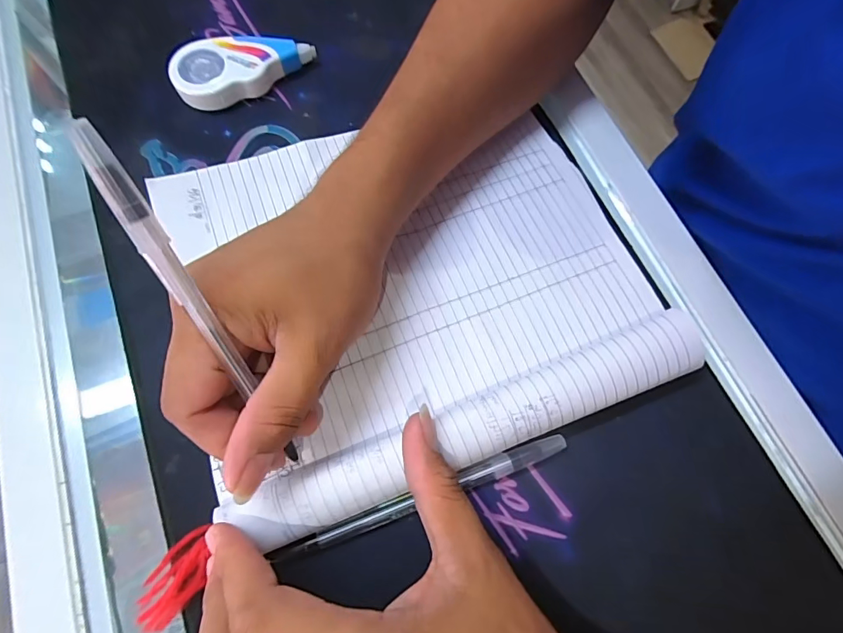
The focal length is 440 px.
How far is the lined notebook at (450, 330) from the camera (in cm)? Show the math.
Edges: (213, 468), (705, 348)
Physical span across the view ≈ 28.4 cm
Span in pixels = √((705 - 213)² + (468 - 348)²) = 506 px
Distance from the camera = focal length × physical span / span in pixels = 440 × 28.4 / 506 = 24.7 cm
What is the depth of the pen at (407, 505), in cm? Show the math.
Edges: (267, 558), (565, 439)
Physical span across the view ≈ 15.7 cm
Span in pixels = √((565 - 267)² + (558 - 439)²) = 321 px
Distance from the camera = focal length × physical span / span in pixels = 440 × 15.7 / 321 = 21.5 cm
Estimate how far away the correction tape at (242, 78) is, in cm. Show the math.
Edges: (170, 81), (316, 56)
Physical span across the view ≈ 9.8 cm
Span in pixels = √((316 - 170)² + (81 - 56)²) = 148 px
Distance from the camera = focal length × physical span / span in pixels = 440 × 9.8 / 148 = 29.1 cm
